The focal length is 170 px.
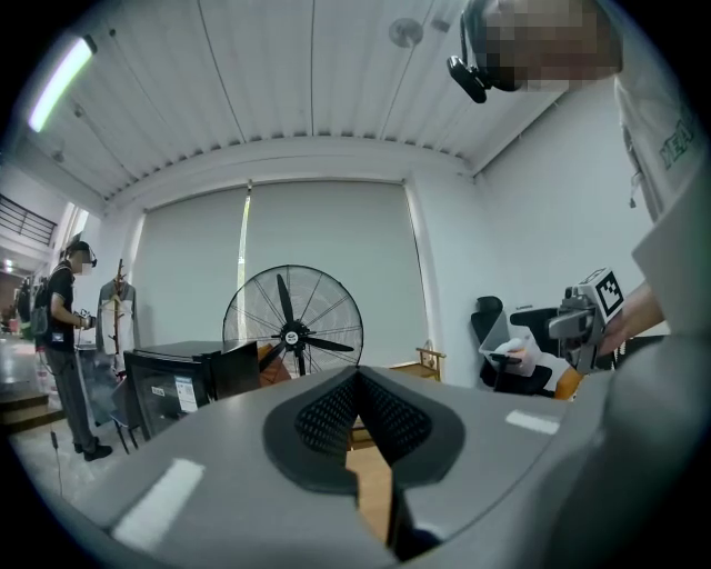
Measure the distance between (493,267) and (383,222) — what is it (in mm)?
1327

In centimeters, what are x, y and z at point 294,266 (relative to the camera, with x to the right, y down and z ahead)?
(-33.6, -9.3, 88.2)

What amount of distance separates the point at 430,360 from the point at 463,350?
1.357ft

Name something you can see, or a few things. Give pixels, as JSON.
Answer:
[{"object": "table", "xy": [373, 490]}]

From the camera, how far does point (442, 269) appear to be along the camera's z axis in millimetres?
1444

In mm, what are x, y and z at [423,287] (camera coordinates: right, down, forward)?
(674, 42, 1605)

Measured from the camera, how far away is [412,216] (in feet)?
5.605

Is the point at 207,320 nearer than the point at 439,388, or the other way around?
the point at 439,388

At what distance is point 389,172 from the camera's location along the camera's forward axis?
1659mm

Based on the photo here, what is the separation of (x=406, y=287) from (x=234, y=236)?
175.9 cm

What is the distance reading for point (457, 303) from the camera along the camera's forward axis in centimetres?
140.6

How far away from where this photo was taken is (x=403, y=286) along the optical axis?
1.579 metres

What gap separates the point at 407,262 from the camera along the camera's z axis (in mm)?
1625

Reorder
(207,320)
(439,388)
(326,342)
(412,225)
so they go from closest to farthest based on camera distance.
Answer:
1. (439,388)
2. (326,342)
3. (207,320)
4. (412,225)

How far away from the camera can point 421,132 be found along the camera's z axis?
4.558ft

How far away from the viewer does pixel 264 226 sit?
57.76 inches

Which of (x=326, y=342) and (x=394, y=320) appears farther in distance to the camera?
(x=394, y=320)

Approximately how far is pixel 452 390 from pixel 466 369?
177.4 cm
